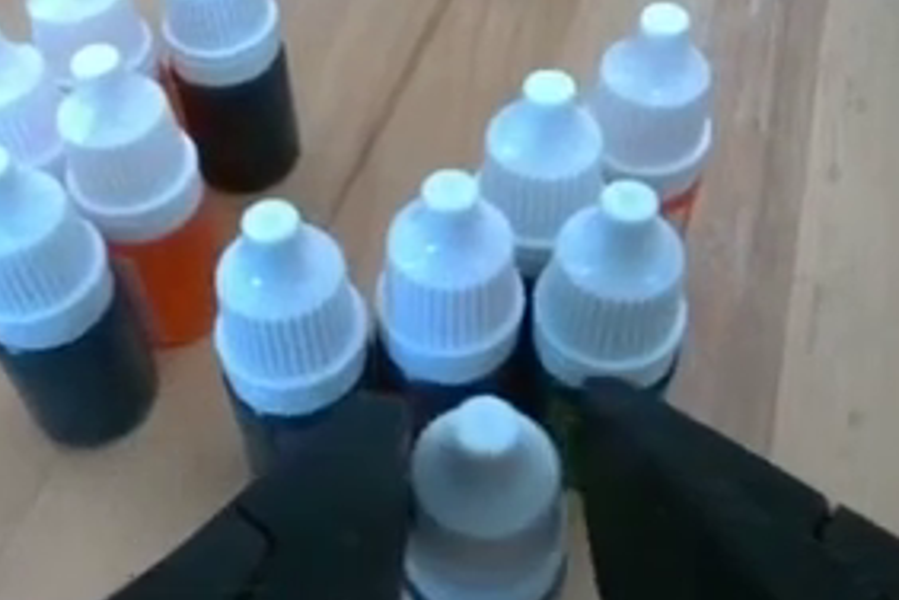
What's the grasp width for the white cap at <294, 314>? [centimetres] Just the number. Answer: 1.7
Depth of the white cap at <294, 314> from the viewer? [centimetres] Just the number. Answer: 11.0
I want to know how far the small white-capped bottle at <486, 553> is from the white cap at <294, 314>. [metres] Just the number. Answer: 0.031
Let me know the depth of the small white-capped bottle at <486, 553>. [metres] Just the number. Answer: 0.099
